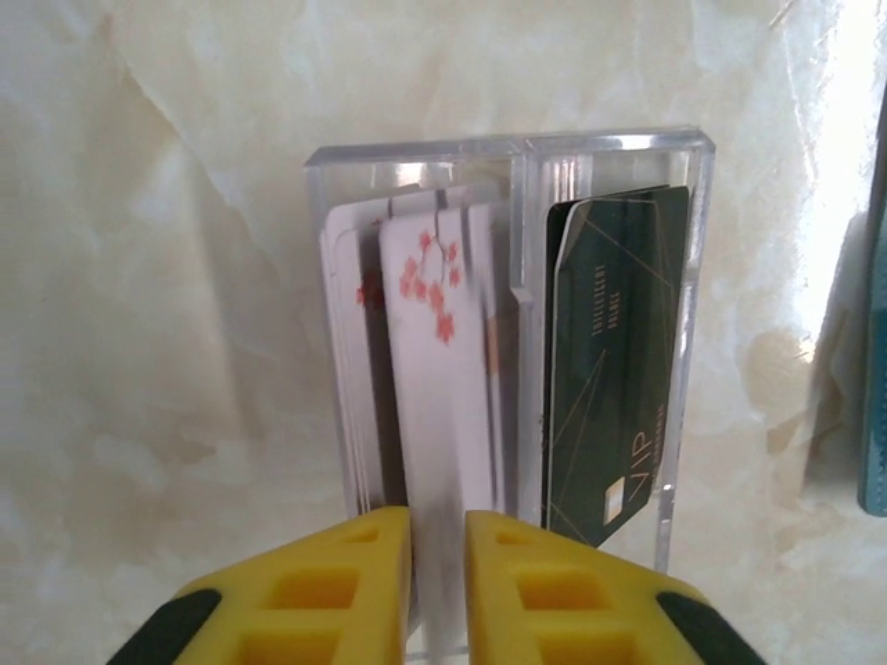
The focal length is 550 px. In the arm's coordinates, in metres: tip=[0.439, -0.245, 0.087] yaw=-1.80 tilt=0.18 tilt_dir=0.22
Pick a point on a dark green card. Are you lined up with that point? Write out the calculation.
Dark green card: at (617, 360)
Where the gripper would land: (439, 530)
Gap right in the picture ≈ 0.036 m
Gap up in the picture ≈ 0.021 m
Picture right, in the arm's axes = (cos(yaw), sin(yaw)) = (cos(-1.80), sin(-1.80)) = (-0.227, -0.974)
Picture up, in the arm's axes = (-sin(yaw), cos(yaw)) = (0.974, -0.227)
Move = gap right × picture right + gap up × picture up = 0.036 × (-0.227, -0.974) + 0.021 × (0.974, -0.227) = (0.012, -0.040) m
New position = tip + move = (0.439, -0.245) + (0.012, -0.040) = (0.451, -0.285) m
Length of the move = √(0.012² + (-0.040)²) = 0.042 m
Lined up (within 0.02 m)? 0.042 ≥ 0.02, so no
